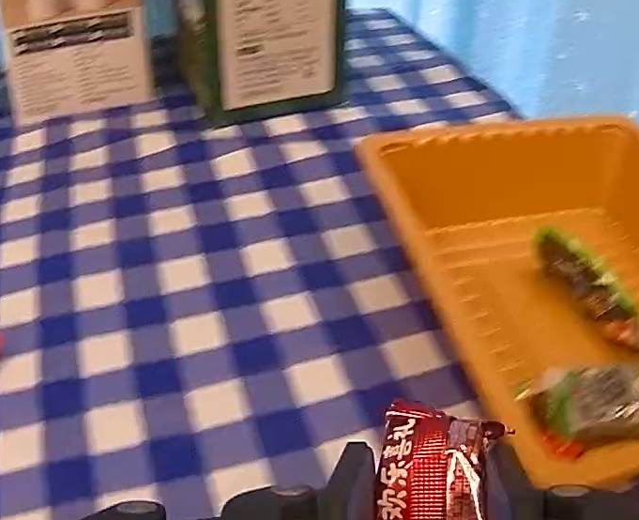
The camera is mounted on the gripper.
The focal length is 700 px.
Q: Kindly provide the distance between the point at (241, 162) and the point at (161, 404). In mm, please.
A: around 231 millimetres
Q: Pick the nearer of the point at (241, 162) and the point at (161, 404).
A: the point at (161, 404)
Q: How far back from the lens is the point at (433, 220), in mm?
A: around 470 millimetres
